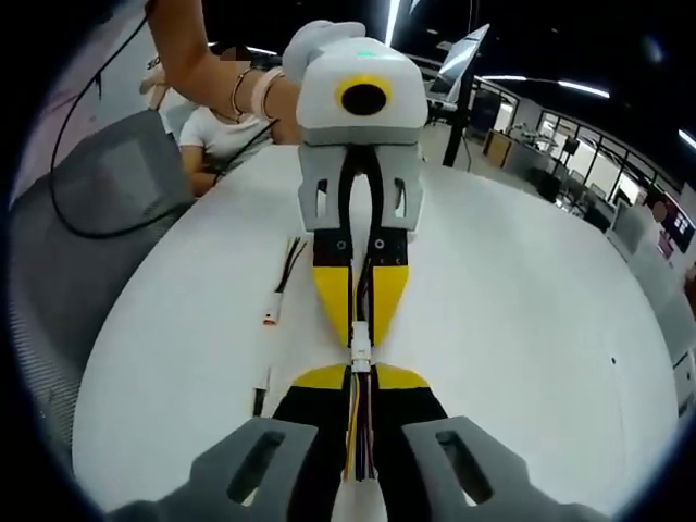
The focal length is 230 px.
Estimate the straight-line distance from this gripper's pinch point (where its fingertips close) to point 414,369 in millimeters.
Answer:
37

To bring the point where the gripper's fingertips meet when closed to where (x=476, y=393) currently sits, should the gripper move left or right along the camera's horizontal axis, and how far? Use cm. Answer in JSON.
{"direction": "right", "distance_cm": 7.6}

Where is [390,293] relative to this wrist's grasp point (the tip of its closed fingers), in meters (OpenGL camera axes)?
(0.009, 0.038, 0.000)

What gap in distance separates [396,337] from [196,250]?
0.21 meters

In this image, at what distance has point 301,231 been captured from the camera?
23.6 cm

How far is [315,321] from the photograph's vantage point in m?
0.16

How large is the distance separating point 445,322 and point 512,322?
7.8 centimetres

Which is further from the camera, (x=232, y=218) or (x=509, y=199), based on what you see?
(x=509, y=199)

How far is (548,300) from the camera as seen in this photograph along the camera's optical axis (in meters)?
0.20

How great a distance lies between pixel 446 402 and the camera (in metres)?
0.12

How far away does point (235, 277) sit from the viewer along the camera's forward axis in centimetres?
17.9

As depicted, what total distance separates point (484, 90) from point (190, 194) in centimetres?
602.5

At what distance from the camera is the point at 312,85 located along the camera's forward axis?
0.288ft

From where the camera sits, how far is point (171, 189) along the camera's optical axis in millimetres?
231

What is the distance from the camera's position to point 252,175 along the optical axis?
333mm

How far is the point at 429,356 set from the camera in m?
0.15

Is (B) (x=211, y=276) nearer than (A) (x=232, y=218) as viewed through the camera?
Yes

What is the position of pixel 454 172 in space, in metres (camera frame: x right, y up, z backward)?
(0.229, 0.206, -0.463)

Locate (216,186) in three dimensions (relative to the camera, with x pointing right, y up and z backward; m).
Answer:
(-0.218, 0.119, -0.301)

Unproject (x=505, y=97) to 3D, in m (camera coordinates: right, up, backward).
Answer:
(3.692, 4.036, -3.567)

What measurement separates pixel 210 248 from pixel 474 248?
29.9 centimetres

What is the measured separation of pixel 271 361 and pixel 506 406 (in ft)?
0.57

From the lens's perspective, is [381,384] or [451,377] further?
[451,377]

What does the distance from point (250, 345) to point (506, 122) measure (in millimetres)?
6271

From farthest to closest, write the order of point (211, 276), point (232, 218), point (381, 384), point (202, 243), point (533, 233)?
1. point (533, 233)
2. point (232, 218)
3. point (202, 243)
4. point (211, 276)
5. point (381, 384)

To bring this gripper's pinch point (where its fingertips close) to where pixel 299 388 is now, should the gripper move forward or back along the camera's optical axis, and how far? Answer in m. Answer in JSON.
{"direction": "back", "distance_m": 0.047}

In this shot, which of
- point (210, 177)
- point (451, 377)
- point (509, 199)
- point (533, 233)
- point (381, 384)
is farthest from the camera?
point (210, 177)
